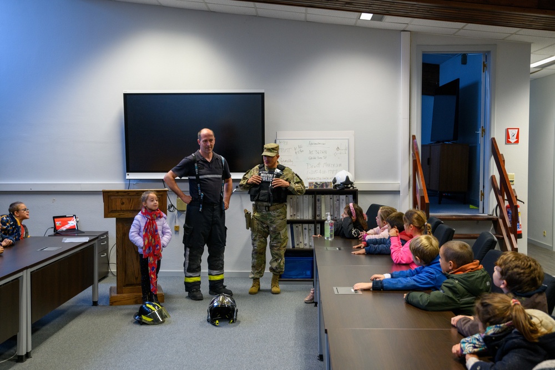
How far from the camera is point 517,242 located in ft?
18.8

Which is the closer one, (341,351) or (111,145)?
(341,351)

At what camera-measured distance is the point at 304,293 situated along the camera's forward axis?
5156mm

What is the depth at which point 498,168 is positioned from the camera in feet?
18.6

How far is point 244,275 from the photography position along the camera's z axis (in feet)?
19.5

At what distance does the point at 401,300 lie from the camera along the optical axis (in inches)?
101

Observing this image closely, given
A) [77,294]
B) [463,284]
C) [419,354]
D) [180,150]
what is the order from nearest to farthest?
[419,354] → [463,284] → [77,294] → [180,150]

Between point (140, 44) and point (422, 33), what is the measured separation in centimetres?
357

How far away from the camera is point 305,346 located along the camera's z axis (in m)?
3.60

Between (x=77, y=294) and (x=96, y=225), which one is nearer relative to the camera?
(x=77, y=294)

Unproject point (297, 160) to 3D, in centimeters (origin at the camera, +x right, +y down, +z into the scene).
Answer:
(26, -32, 585)

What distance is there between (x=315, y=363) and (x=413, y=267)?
0.99m

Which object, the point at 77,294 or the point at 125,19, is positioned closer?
the point at 77,294

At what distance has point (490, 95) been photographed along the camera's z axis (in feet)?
19.0

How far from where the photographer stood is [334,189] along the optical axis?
560 centimetres

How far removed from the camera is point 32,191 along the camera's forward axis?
596 centimetres

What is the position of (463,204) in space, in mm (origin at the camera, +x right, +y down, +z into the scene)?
(3071, 320, 7598)

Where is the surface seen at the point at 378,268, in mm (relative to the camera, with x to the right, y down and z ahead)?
(729, 606, 3334)

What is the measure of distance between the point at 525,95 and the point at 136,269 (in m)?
5.12

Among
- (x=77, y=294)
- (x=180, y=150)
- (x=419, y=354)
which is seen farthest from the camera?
(x=180, y=150)

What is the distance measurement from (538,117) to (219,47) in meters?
5.80

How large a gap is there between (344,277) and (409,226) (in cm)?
85

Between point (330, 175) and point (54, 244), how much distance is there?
3235mm
